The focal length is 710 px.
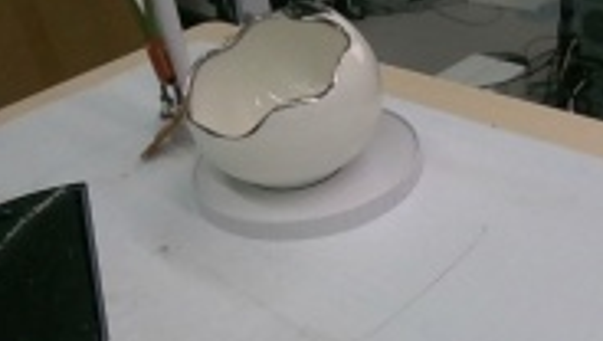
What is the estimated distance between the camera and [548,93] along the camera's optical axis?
71.56 inches

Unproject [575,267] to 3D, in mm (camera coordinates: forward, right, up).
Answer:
(394, 157, -55)

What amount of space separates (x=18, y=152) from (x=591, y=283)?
0.486 m

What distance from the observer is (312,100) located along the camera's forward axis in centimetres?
42.9

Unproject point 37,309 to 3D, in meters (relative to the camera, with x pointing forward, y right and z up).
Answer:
(0.078, -0.028, -0.015)

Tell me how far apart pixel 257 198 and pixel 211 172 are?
5.7 centimetres

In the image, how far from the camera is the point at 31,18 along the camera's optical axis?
5.723ft

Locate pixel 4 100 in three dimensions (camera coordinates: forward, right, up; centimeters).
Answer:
(178.1, -70.8, 16.9)

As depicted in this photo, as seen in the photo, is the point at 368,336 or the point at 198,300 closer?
the point at 368,336

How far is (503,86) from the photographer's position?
169.8cm

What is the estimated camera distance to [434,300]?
1.288 ft

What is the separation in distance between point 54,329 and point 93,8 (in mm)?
1856

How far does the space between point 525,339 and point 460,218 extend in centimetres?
11.2

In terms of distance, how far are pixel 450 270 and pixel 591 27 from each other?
4.620 ft

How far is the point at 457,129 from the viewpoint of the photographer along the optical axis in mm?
547

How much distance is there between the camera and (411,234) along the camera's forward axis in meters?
0.446

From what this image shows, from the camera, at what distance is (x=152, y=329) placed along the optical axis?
413 millimetres

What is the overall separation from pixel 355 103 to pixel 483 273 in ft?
0.429

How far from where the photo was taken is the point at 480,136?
1.757ft

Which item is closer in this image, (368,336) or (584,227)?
(368,336)
